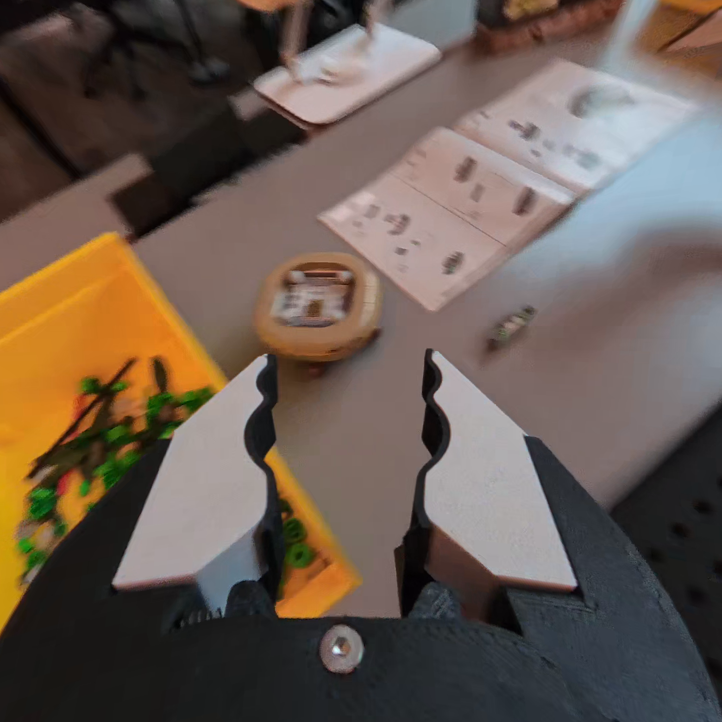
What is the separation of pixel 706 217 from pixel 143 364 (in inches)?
20.66

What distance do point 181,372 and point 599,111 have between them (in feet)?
1.729

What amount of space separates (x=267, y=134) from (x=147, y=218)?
19.5cm

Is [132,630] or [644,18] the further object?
[644,18]

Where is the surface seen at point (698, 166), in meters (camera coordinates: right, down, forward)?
(0.325, -0.186, 0.385)

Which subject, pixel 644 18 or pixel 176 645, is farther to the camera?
pixel 644 18

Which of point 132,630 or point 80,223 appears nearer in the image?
point 132,630

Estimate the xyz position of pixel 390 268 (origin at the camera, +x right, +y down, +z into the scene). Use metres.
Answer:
(0.027, -0.087, 0.367)

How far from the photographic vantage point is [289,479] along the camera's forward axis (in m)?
0.168

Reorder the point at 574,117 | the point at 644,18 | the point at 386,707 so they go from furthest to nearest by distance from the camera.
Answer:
1. the point at 644,18
2. the point at 574,117
3. the point at 386,707

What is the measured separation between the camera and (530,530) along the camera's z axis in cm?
6.8

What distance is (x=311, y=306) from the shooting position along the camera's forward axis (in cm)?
29.7

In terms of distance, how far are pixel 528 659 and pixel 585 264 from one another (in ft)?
1.195

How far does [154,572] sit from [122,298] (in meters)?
0.311

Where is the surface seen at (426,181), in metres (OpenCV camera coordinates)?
(0.069, -0.191, 0.419)

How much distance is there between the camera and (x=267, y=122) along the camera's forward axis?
1.734 feet

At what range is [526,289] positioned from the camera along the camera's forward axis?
0.336m

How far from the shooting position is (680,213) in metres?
0.358

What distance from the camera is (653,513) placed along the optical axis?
216 millimetres

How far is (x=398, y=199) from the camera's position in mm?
415

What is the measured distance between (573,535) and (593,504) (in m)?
0.010

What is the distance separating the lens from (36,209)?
497 mm

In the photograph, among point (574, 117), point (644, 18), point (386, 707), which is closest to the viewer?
point (386, 707)
